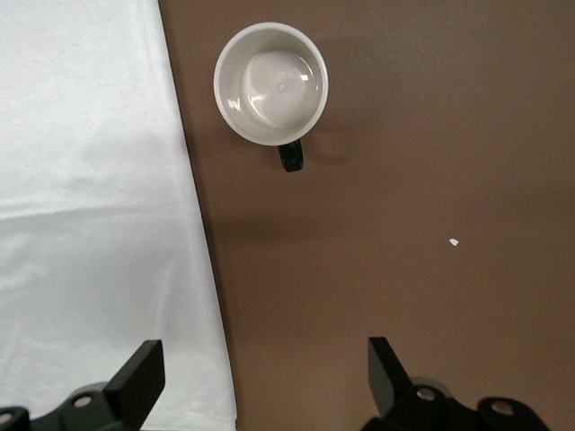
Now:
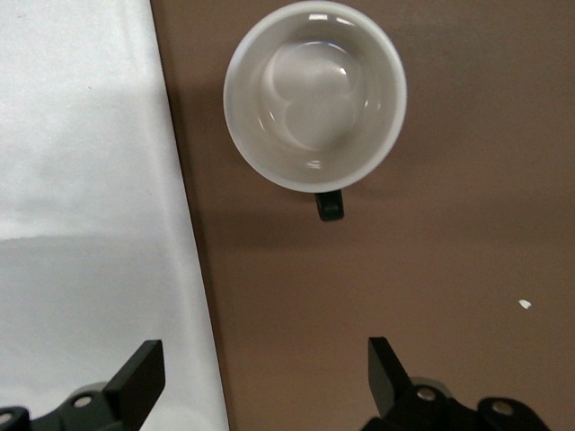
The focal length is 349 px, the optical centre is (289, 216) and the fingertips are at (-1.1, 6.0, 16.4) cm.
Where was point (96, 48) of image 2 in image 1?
[126, 63]
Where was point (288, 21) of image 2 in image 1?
[252, 37]
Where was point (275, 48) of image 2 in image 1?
[249, 57]
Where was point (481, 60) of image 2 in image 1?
[393, 58]
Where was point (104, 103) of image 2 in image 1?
[131, 102]
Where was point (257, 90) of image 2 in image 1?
[239, 87]
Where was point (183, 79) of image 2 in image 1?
[188, 82]
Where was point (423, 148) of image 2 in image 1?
[361, 122]
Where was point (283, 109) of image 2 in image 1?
[259, 100]
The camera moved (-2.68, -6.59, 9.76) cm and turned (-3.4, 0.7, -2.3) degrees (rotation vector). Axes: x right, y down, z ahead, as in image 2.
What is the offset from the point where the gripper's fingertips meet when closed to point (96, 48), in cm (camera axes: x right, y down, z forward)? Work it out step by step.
Same point in image 1: (126, 63)
Lens distortion: small
Corrected for the turn = (126, 63) rotated by (3.4, -0.7, 2.3) degrees = (123, 30)
Shift in x = 123 - 96 = 27 px
Pixels from centre = 123 - 289 = -166 px
Depth = (focal length * move right - pixels from centre * move ahead) / shift = (349 * (-2.68) - (-166) * 9.76) / 27 = (-935.32 - (-1620.16)) / 27 = 684.84 / 27 = 25.4 cm
Right of the camera ~ -14.2 cm
Down from the camera ~ -12.5 cm
From the fingertips = (right, down, depth) - fingertips = (-14.2, -12.5, 25.4) - (-1.1, 6.0, 16.4) = (-13.1, -18.5, 9.0) cm
Between the fingers? no
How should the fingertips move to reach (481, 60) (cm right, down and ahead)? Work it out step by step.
Same point in image 1: (393, 58)
Lens distortion: small
Corrected for the turn = (393, 58) rotated by (3.4, -0.7, 2.3) degrees = (398, 37)
Shift in x = 398 - 481 = -83 px
Pixels from centre = 398 - 289 = 109 px
Depth = (focal length * move right - pixels from centre * move ahead) / shift = (349 * (-2.68) - 109 * 9.76) / (-83) = (-935.32 - 1063.84) / (-83) = -1999.16 / (-83) = 24.1 cm
Right of the camera ~ 13.4 cm
Down from the camera ~ -11.0 cm
From the fingertips = (right, down, depth) - fingertips = (13.4, -11.0, 24.1) - (-1.1, 6.0, 16.4) = (14.5, -17.0, 7.7) cm
Between the fingers? no
